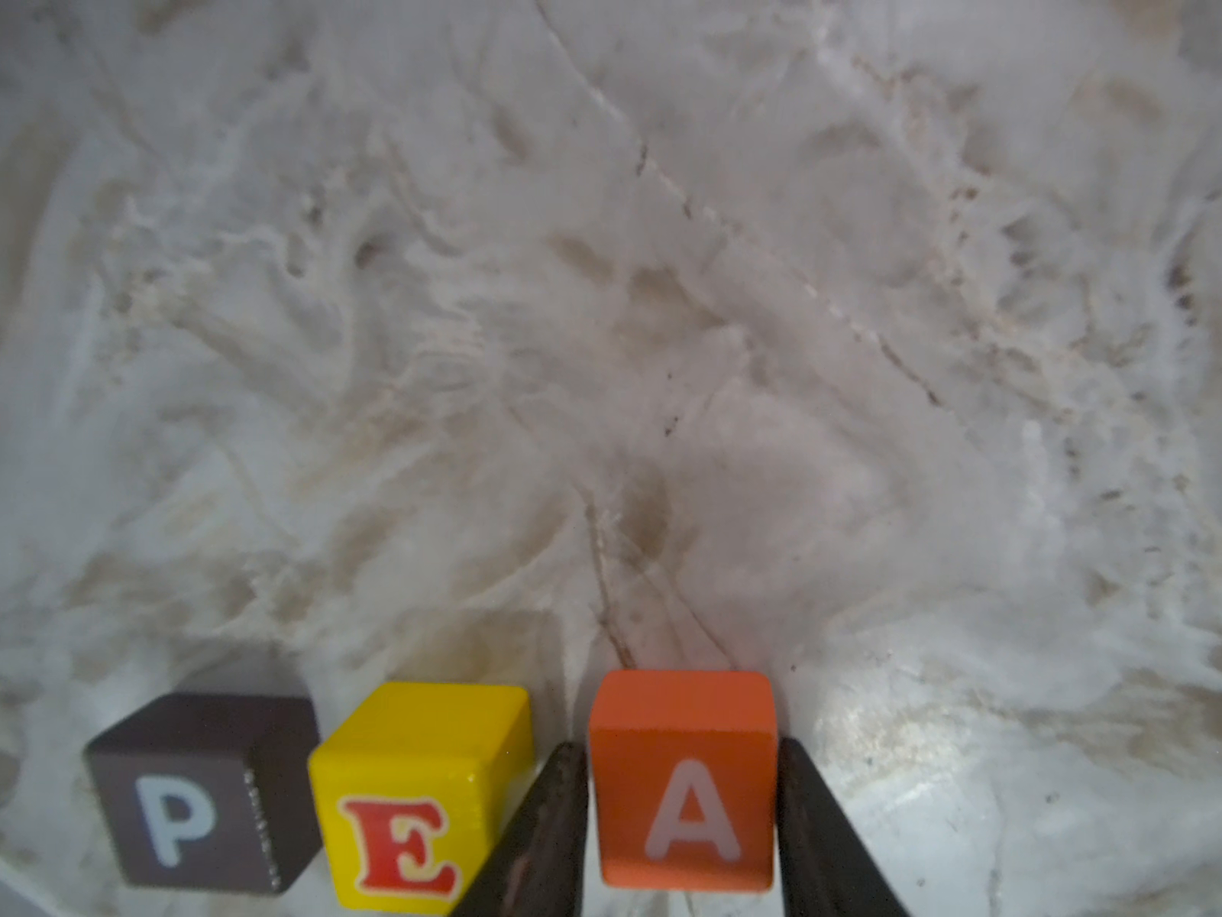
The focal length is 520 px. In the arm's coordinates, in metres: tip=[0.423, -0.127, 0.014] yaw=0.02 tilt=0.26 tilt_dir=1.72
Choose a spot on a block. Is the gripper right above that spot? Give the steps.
Block: at (686, 779)
Spot straight below the gripper: (685, 769)
Offset right in the picture ~ 0.000 m
Offset up in the picture ~ 0.009 m
Picture right, in the arm's axes = (cos(yaw), sin(yaw)) = (cos(0.02), sin(0.02)) = (1.000, 0.020)
Picture up, in the arm's axes = (-sin(yaw), cos(yaw)) = (-0.020, 1.000)
Move = offset right * picture right + offset up * picture up = 0.000 * (1.000, 0.020) + 0.009 * (-0.020, 1.000) = (0.000, 0.009) m
Target = tip + move = (0.423, -0.127) + (0.000, 0.009) = (0.423, -0.118) m
Length of the move = sqrt(0.000**2 + 0.009**2) = 0.009 m
Lined up (within 0.02 m)? 0.009 < 0.02, so yes
